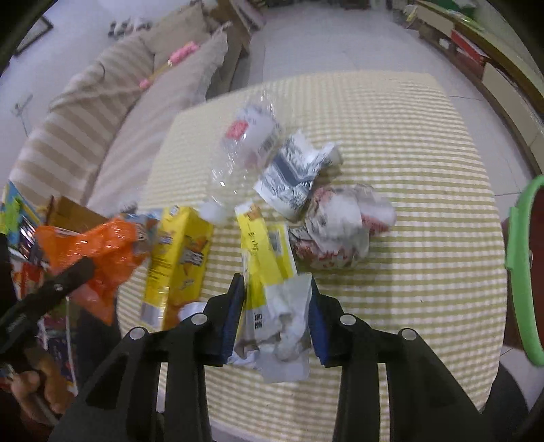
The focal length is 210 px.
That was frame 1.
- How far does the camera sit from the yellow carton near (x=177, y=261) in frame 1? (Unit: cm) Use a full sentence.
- From where the picture was taken, the yellow carton near (x=177, y=261) in frame 1 is about 18.9 cm away.
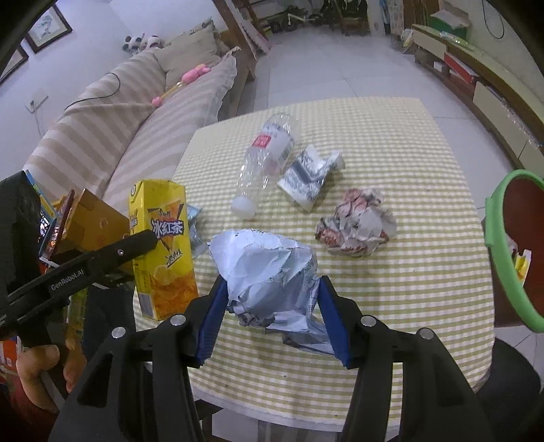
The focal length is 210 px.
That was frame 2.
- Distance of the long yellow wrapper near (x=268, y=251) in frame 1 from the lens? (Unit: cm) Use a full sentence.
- Relative to the camera, the long yellow wrapper near (x=268, y=251) in frame 1 sits at a depth of 11.9 cm.
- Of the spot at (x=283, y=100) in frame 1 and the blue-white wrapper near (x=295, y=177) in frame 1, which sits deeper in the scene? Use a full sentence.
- Of the spot at (x=283, y=100) in frame 1 and the blue-white wrapper near (x=295, y=177) in frame 1, the more remote from the camera is the spot at (x=283, y=100) in frame 1.
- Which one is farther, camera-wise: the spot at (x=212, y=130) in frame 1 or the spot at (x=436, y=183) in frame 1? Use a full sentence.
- Of the spot at (x=212, y=130) in frame 1 and the spot at (x=436, y=183) in frame 1, the camera is farther from the spot at (x=212, y=130) in frame 1.
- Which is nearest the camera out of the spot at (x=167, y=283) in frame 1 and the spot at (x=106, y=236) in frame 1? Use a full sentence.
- Comparing the spot at (x=167, y=283) in frame 1 with the spot at (x=106, y=236) in frame 1, the nearer to the camera is the spot at (x=106, y=236) in frame 1.
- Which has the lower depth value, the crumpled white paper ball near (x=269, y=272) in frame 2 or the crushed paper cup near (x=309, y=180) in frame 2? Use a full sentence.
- Between the crumpled white paper ball near (x=269, y=272) in frame 2 and the crushed paper cup near (x=309, y=180) in frame 2, the one that comes first in depth is the crumpled white paper ball.
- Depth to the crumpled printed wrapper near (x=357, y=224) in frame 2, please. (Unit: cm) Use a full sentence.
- The photo places the crumpled printed wrapper near (x=357, y=224) in frame 2 at a depth of 18.3 cm.
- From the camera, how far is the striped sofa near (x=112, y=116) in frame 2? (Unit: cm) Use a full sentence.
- Looking through the camera, the striped sofa near (x=112, y=116) in frame 2 is about 74.1 cm away.
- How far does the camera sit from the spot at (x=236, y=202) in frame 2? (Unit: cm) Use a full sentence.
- Seen from the camera, the spot at (x=236, y=202) in frame 2 lies at a depth of 26.0 cm.
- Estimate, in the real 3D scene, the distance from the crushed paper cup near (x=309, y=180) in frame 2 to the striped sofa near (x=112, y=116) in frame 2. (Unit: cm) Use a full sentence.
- The segment joining the crushed paper cup near (x=309, y=180) in frame 2 and the striped sofa near (x=112, y=116) in frame 2 has a length of 115.1 cm.
